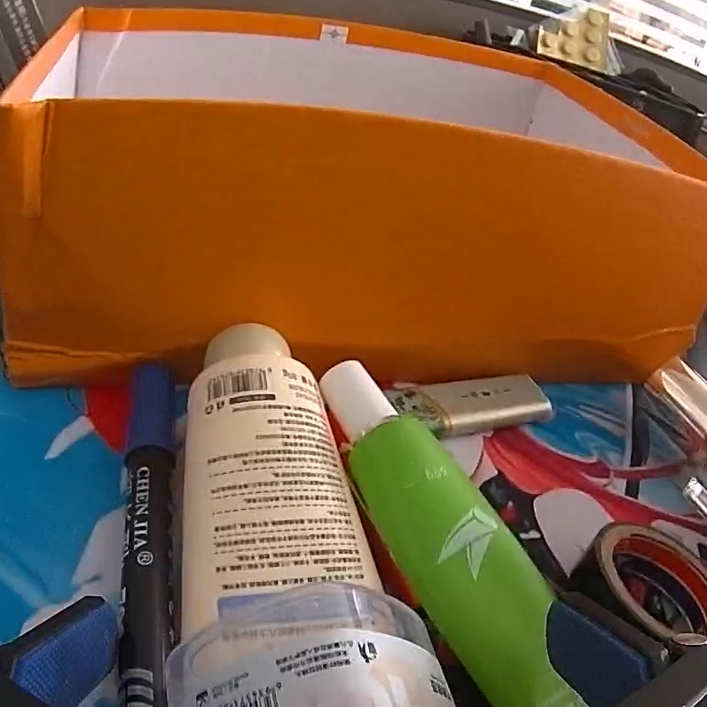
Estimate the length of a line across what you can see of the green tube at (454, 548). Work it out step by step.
Physical span ≈ 3.1 cm
Endpoints: (407, 582), (499, 518)
Apparent span = √((499 - 407)² + (582 - 518)²) = 112 px
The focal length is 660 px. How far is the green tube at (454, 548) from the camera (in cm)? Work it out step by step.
Distance from the camera = focal length · physical span / apparent span = 660 · 3.1 / 112 = 18.3 cm
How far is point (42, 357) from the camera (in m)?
0.210
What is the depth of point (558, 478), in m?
0.231
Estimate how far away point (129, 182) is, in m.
0.175
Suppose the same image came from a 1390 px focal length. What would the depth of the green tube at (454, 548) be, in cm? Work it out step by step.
Distance from the camera = focal length · physical span / apparent span = 1390 · 3.1 / 112 = 38.5 cm
